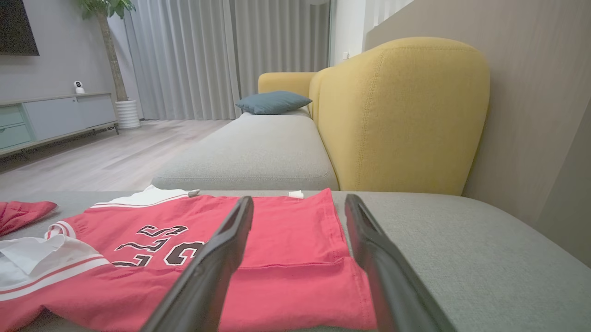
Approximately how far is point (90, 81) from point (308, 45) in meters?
2.90

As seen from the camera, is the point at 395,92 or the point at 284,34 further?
the point at 284,34

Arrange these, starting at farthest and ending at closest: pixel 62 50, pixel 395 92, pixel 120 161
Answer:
1. pixel 62 50
2. pixel 120 161
3. pixel 395 92

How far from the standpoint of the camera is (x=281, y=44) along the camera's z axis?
10.951ft

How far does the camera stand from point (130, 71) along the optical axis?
10.978 feet

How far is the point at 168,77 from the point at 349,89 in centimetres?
387.4

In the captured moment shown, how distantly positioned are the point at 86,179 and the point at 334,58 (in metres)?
2.89

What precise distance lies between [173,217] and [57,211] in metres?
0.24

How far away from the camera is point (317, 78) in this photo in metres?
1.87

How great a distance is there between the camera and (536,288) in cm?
23.8

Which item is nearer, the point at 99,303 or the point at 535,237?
the point at 99,303

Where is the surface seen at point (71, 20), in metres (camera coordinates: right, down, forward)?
(-2.541, -1.856, 2.404)

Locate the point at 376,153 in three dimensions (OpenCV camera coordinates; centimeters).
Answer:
(19.5, -7.5, 54.6)

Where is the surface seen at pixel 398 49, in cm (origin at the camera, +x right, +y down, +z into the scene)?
(22.2, -29.3, 48.5)

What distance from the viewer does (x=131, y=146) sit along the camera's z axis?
223.5 centimetres

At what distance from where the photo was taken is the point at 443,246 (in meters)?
0.30

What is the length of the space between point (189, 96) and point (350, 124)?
12.369ft

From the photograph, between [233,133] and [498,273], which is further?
[233,133]

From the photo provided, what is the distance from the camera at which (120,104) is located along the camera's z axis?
287.4 cm

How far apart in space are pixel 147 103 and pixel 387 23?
384.6 cm

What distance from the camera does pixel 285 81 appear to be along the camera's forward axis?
272.4cm

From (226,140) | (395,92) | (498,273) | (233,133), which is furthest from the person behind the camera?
(233,133)

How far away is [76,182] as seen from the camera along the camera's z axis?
1.45 m
